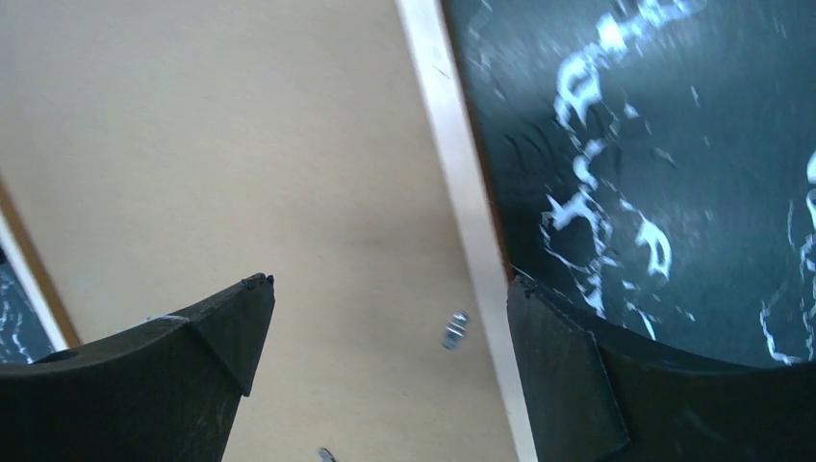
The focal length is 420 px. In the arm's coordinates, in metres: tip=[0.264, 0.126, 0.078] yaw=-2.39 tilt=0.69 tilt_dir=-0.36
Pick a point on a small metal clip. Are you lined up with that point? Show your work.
Small metal clip: pixel (457, 326)
Spot straight below the gripper: (430, 244)
Error right in the image ≈ 0.014 m
Error up in the image ≈ -0.042 m
Image right, in the arm's axes = (cos(yaw), sin(yaw)) = (cos(-2.39), sin(-2.39)) = (-0.731, -0.683)
Image up, in the arm's axes = (-sin(yaw), cos(yaw)) = (0.683, -0.731)
Move = error right · image right + error up · image up = 0.014 · (-0.731, -0.683) + (-0.042) · (0.683, -0.731) = (-0.039, 0.021) m
New position = tip + move = (0.264, 0.126) + (-0.039, 0.021) = (0.225, 0.147) m
Length of the move = √((-0.039)² + 0.021²) = 0.044 m
Lined up (within 0.02 m)? 0.044 ≥ 0.02, so no
